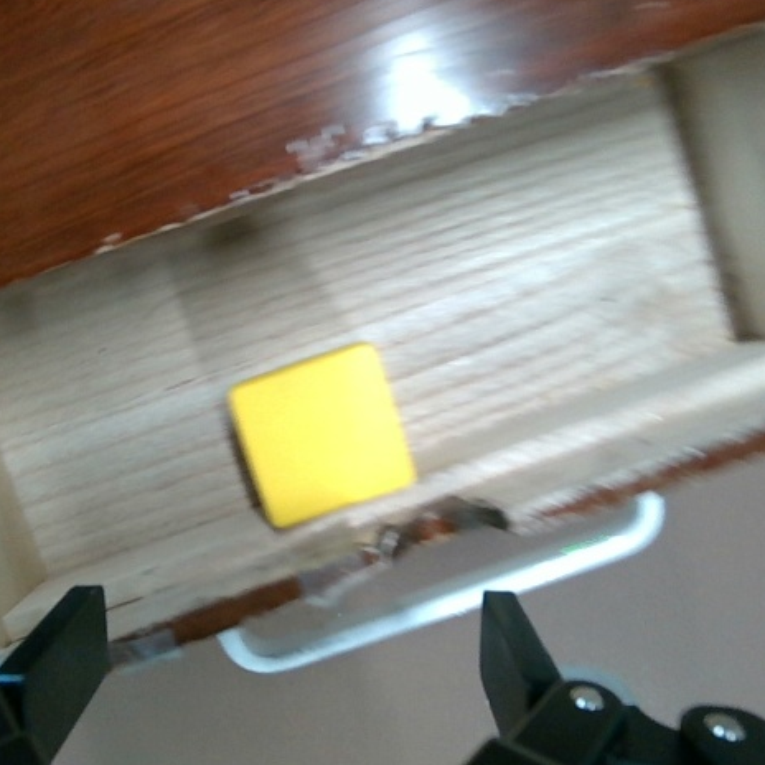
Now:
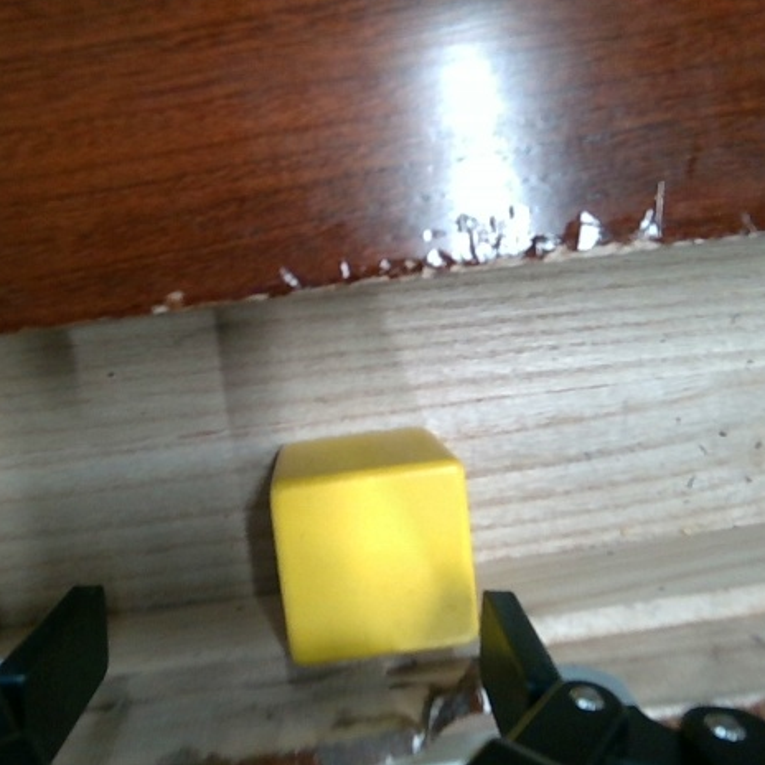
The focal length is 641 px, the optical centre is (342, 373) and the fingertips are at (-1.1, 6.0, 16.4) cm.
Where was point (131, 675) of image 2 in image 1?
[155, 568]
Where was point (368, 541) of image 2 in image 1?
[313, 419]
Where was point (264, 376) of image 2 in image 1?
[223, 327]
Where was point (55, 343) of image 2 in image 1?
[53, 334]
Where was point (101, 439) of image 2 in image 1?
[104, 403]
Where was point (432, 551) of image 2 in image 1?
[365, 418]
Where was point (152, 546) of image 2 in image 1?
[161, 483]
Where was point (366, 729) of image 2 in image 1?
[332, 556]
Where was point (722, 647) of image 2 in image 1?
[611, 449]
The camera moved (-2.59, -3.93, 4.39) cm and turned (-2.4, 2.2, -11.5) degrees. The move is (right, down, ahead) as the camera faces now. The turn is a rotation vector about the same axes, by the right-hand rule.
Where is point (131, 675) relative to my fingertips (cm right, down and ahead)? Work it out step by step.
In image 1: (155, 568)
Lens distortion: small
With the camera's turn undone = (155, 568) rotated by (2.4, -2.2, 11.5) degrees = (98, 498)
Parallax in y = 498 - 675 = -177 px
Pixels from centre = 498 - 373 = 125 px
Depth = (focal length · move down - pixels from centre · move ahead) / parallax = (641 · (-3.93) - 125 · 4.39) / (-177) = (-2519.13 - 548.75) / (-177) = -3067.88 / (-177) = 17.3 cm
Right of the camera = (x - centre x) · depth / focal length = (131 - 342) · 17.3 / 641 = -5.7 cm
Down from the camera = (y - centre y) · depth / focal length = (675 - 373) · 17.3 / 641 = 8.2 cm
From the fingertips = (right, down, depth) - fingertips = (-5.7, 8.2, 17.3) - (-1.1, 6.0, 16.4) = (-4.6, 2.2, 0.9) cm
Between the fingers? no
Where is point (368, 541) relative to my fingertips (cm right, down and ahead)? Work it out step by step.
In image 1: (313, 419)
Lens distortion: small
With the camera's turn undone = (313, 419) rotated by (2.4, -2.2, 11.5) degrees = (283, 383)
Parallax in y = 383 - 541 = -158 px
Pixels from centre = 383 - 373 = 10 px
Depth = (focal length · move down - pixels from centre · move ahead) / parallax = (641 · (-3.93) - 10 · 4.39) / (-158) = (-2519.13 - 43.9) / (-158) = -2563.03 / (-158) = 16.2 cm
Right of the camera = (x - centre x) · depth / focal length = (368 - 342) · 16.2 / 641 = 0.7 cm
Down from the camera = (y - centre y) · depth / focal length = (541 - 373) · 16.2 / 641 = 4.2 cm
From the fingertips = (right, down, depth) - fingertips = (0.7, 4.2, 16.2) - (-1.1, 6.0, 16.4) = (1.8, -1.8, -0.2) cm
Between the fingers? maybe
